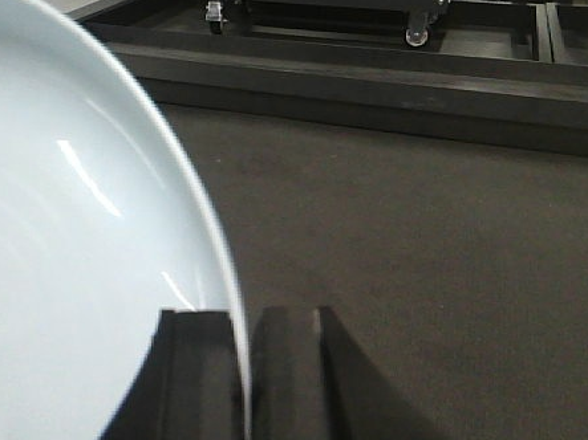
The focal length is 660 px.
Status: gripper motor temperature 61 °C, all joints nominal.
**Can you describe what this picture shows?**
A smooth white rounded object, like a plate or bowl, is close to the camera above a dark flat surface, with dark gripper fingers at the bottom and caster wheels in the background.

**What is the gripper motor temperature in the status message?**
The gripper motor temperature is 61 °C.

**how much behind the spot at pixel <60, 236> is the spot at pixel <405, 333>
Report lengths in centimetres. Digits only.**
45.9

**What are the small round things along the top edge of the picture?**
Caster wheels

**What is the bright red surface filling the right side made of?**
It isn't red; it's dark brownish-grey, and its material is unclear.

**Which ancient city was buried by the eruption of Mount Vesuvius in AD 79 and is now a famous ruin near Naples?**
Pompeii

